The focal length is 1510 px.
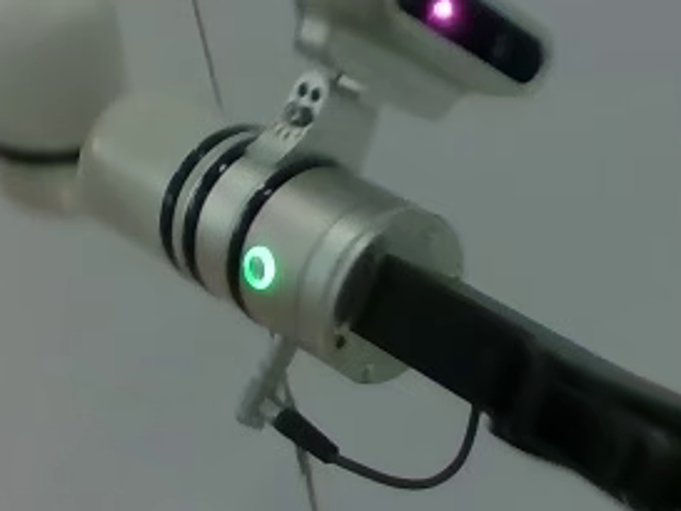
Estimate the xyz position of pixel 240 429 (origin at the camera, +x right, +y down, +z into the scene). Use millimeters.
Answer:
(-55, 96, 827)

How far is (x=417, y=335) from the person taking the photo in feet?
1.63

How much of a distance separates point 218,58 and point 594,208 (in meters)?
0.23

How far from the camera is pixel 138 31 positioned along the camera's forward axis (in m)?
0.82

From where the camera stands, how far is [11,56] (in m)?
0.57

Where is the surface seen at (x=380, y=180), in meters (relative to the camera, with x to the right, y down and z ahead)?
(0.022, -0.042, 0.839)

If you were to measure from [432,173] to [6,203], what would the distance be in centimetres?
23.2

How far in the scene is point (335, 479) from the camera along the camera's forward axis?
2.735ft

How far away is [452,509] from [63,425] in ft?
0.72

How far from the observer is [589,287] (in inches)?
33.69

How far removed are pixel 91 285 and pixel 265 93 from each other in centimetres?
14.1

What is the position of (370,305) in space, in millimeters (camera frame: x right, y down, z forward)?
(10, 17, 505)

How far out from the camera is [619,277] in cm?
85.8

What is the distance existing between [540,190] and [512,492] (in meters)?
0.17

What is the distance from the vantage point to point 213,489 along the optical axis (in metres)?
0.82

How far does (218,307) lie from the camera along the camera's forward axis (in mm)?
823

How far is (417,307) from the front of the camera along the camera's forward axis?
497 mm
